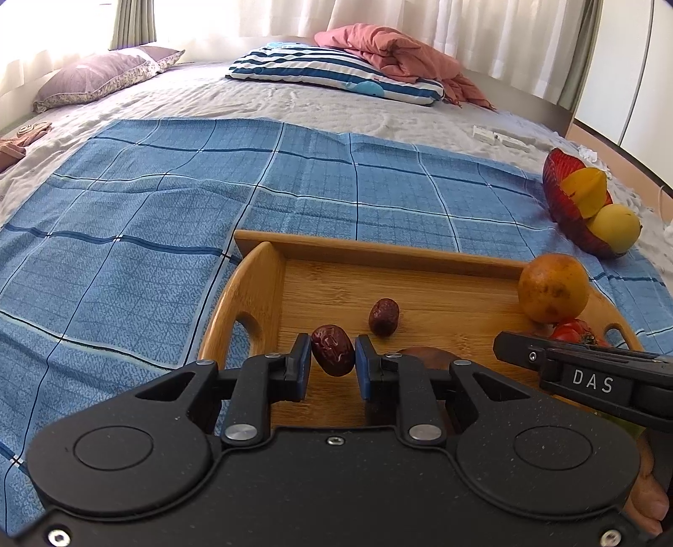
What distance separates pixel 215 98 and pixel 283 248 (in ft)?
2.075

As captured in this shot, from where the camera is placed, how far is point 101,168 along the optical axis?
0.313m

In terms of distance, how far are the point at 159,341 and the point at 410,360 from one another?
0.160m

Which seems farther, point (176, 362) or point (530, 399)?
point (176, 362)

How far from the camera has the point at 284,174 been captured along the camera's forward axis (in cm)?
35.1

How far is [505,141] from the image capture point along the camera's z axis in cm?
73.3

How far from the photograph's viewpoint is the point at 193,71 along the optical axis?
3.249ft

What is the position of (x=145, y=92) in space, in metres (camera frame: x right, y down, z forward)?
(-0.575, -0.524, 0.715)

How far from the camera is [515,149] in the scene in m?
0.704

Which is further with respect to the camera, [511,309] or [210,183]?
[210,183]

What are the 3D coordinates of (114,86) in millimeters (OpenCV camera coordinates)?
(-771, -625, 755)

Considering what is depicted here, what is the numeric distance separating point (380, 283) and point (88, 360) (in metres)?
0.222

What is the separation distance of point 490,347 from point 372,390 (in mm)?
157

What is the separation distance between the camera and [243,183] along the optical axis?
0.316 metres

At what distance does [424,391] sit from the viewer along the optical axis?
7.8 centimetres

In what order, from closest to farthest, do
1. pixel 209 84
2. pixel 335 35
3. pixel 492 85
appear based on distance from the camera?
pixel 209 84, pixel 335 35, pixel 492 85

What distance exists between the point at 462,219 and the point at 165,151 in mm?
399

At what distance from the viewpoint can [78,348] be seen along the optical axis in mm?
156

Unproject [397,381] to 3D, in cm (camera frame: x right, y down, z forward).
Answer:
(1.9, 3.6, 9.1)

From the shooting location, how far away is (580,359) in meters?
0.099

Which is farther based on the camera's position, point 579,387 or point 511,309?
point 511,309

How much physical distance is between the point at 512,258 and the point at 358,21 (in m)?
1.371

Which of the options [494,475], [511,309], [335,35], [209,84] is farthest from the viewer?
[335,35]
